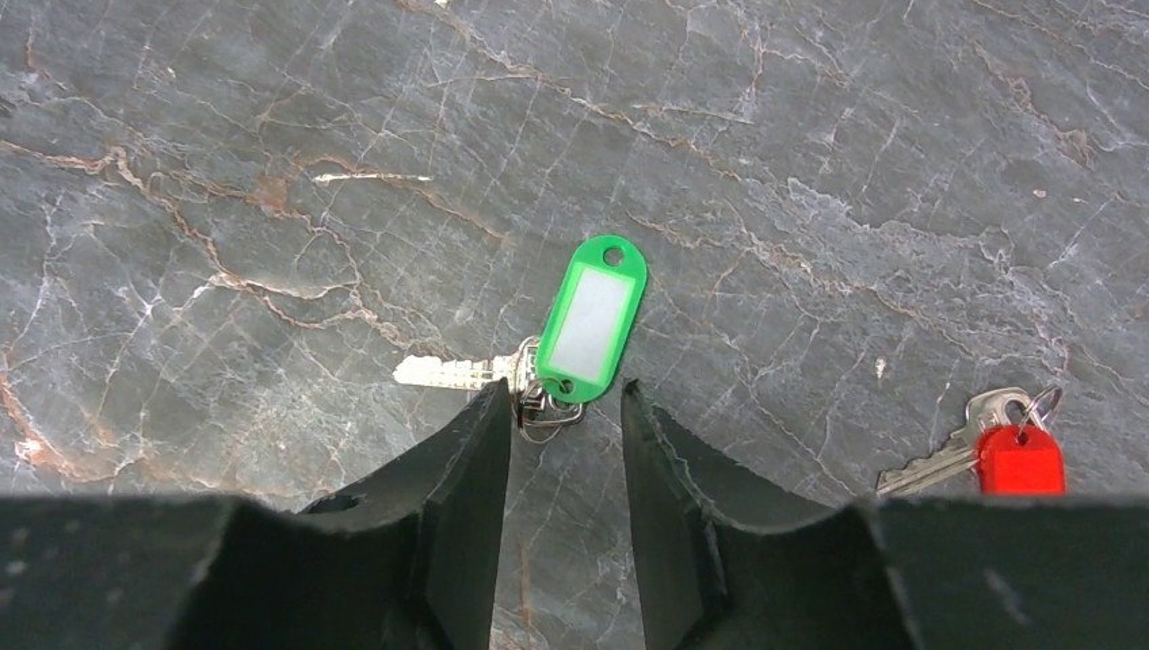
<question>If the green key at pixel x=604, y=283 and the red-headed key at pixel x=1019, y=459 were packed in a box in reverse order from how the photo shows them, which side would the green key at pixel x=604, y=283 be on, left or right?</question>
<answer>right</answer>
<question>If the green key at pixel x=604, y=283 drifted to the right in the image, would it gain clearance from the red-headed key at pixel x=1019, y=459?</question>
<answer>no</answer>
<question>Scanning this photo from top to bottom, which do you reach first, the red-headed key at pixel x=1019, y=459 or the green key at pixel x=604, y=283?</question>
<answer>the green key</answer>
